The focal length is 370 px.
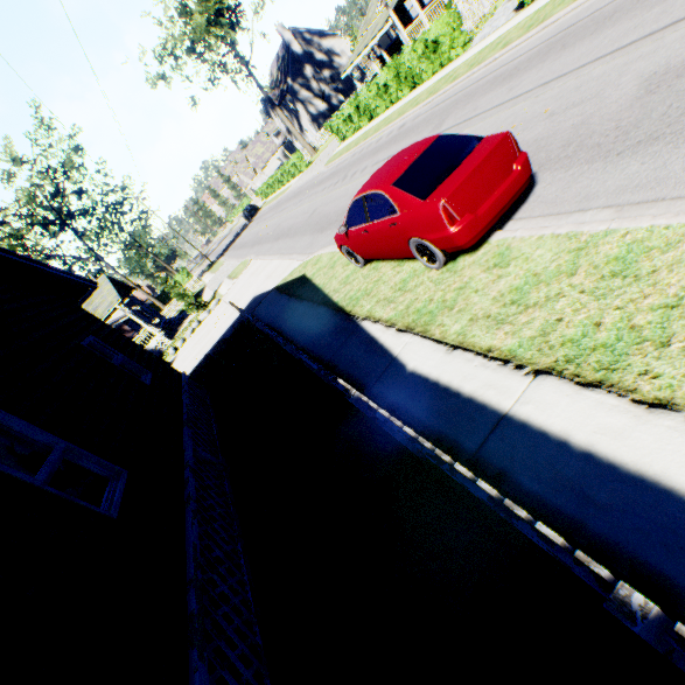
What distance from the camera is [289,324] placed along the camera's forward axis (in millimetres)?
10384

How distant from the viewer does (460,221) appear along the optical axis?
544 centimetres

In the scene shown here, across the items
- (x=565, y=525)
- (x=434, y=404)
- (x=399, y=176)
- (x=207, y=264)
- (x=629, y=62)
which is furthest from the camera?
(x=207, y=264)

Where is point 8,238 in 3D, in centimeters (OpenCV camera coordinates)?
(-2965, -921, 3391)

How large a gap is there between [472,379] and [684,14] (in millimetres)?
7434

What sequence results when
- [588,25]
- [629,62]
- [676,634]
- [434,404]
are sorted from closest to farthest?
[676,634]
[434,404]
[629,62]
[588,25]

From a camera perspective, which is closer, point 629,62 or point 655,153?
point 655,153

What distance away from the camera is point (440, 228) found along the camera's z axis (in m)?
5.56

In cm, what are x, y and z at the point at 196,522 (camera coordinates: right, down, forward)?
(-191, 236, 484)

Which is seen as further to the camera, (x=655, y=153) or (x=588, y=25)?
(x=588, y=25)

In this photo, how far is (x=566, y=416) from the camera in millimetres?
3221

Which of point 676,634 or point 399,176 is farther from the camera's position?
point 399,176

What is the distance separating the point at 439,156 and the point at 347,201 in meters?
10.3

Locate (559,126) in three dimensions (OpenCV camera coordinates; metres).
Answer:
(3.95, -3.91, 6.86)

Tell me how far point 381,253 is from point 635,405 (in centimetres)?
553

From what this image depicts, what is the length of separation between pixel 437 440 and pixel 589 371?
5.31 ft

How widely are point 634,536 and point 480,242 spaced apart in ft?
15.4

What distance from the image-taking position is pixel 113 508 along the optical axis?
13.7 feet

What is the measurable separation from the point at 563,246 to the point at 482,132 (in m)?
6.43

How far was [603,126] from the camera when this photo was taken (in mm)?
5859

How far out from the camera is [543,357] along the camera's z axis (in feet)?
12.4

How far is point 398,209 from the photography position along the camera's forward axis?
6143 millimetres

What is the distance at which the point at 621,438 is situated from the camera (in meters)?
2.81
